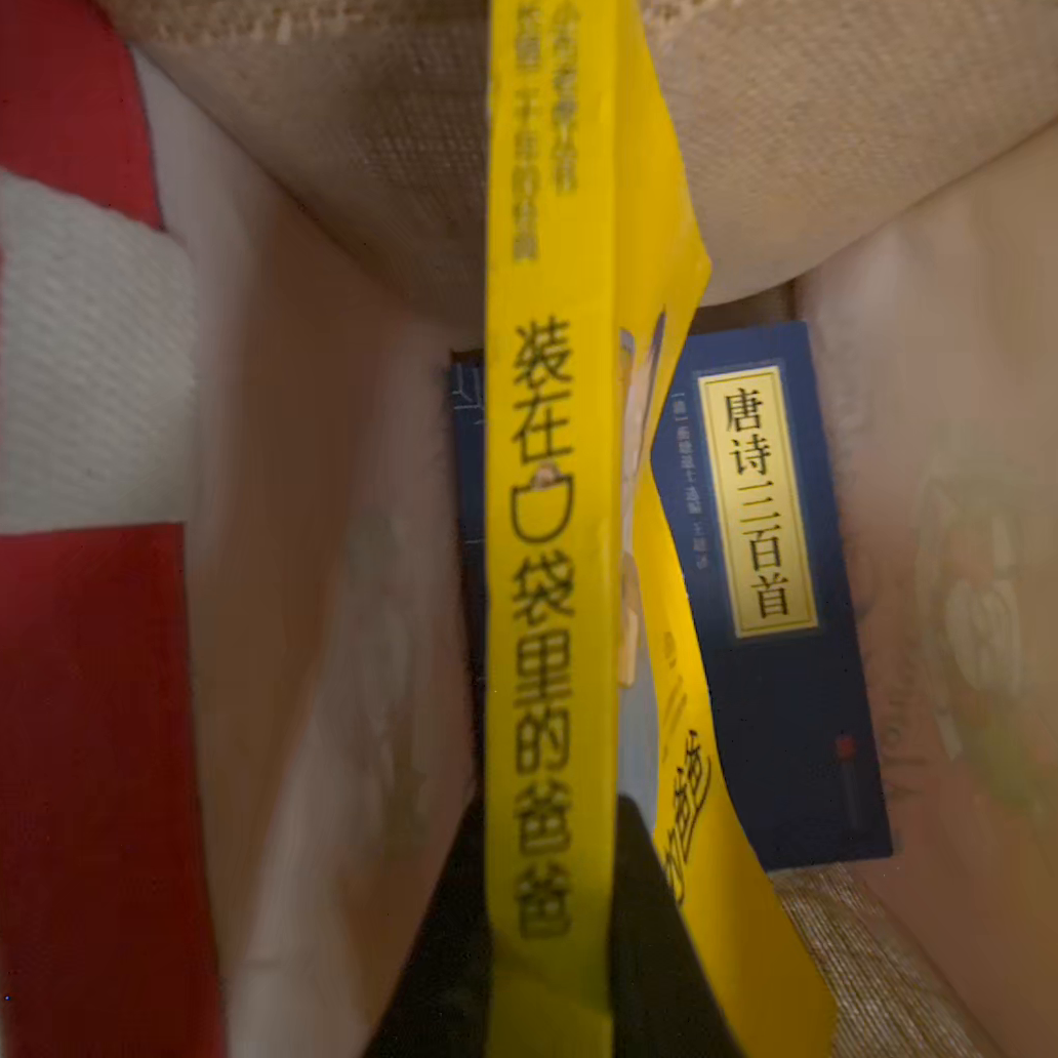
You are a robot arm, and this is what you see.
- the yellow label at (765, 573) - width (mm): 27
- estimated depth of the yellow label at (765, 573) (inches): 8.6
